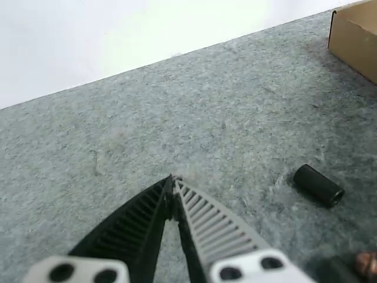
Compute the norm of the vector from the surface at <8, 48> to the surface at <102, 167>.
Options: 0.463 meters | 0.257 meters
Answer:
0.257 meters
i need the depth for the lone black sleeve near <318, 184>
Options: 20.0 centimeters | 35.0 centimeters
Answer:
20.0 centimeters
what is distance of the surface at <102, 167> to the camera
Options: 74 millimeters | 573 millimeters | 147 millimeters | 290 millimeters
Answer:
290 millimeters
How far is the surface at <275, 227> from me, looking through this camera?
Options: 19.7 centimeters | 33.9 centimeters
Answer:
19.7 centimeters
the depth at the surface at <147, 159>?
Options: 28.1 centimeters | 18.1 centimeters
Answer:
28.1 centimeters
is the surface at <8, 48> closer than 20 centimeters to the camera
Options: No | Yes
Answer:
No
